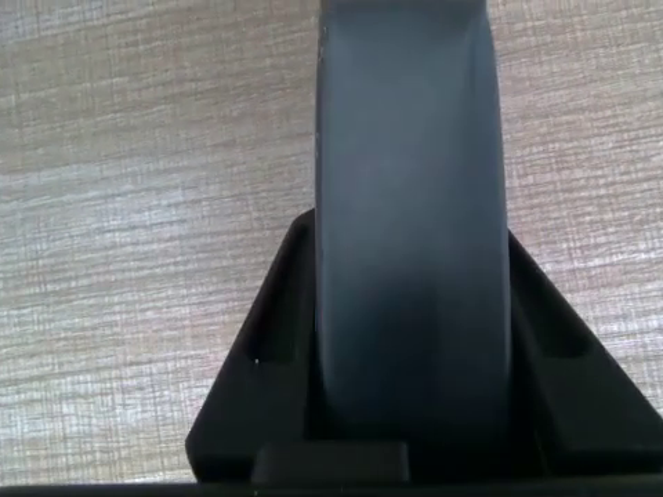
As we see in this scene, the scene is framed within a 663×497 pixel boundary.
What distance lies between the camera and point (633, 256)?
0.459 ft

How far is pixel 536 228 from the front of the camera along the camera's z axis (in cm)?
14.5

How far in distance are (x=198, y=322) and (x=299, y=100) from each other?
0.084m

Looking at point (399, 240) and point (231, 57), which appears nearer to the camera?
point (399, 240)

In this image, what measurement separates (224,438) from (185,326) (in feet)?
0.314

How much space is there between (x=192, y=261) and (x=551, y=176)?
0.124 metres

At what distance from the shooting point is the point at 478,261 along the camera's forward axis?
76 mm

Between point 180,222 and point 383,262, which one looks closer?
point 383,262

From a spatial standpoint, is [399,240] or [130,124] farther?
[130,124]

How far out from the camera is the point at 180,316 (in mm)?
156

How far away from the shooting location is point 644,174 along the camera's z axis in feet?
0.465

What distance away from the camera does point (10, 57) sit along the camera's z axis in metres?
0.167

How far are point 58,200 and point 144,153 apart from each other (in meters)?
0.035

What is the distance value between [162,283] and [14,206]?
6.1 cm

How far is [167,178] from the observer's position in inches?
6.27

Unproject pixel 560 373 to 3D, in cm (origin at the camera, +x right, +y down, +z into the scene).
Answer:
(3.8, 2.1, 7.3)

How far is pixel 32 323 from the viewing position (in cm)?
16.1

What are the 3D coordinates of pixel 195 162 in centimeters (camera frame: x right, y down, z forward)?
(-4.7, -3.0, 15.9)

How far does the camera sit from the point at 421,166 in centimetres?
7.8

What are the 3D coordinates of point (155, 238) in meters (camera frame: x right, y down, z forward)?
(-0.060, -0.003, 0.158)

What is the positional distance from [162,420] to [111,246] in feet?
0.204
